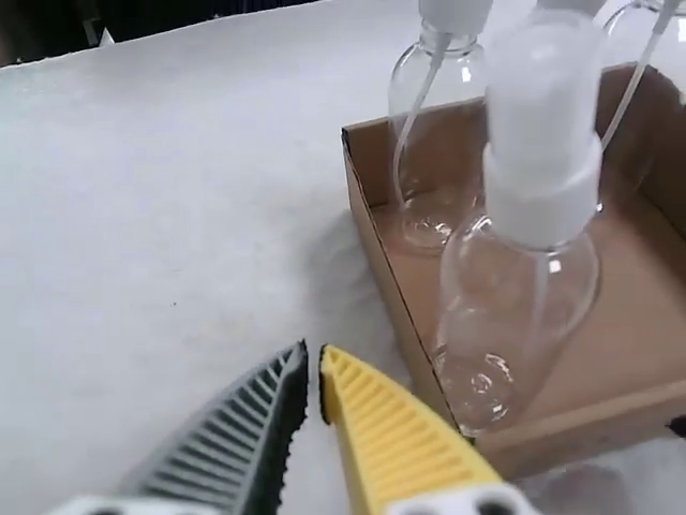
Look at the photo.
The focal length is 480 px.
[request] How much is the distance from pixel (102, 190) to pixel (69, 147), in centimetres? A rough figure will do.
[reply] 5 cm
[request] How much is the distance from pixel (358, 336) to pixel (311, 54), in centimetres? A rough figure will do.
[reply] 24 cm
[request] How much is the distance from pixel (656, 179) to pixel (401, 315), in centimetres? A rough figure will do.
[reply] 16 cm
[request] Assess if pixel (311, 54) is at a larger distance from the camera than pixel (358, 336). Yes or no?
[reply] yes
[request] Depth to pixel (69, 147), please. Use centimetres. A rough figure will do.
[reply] 31 cm
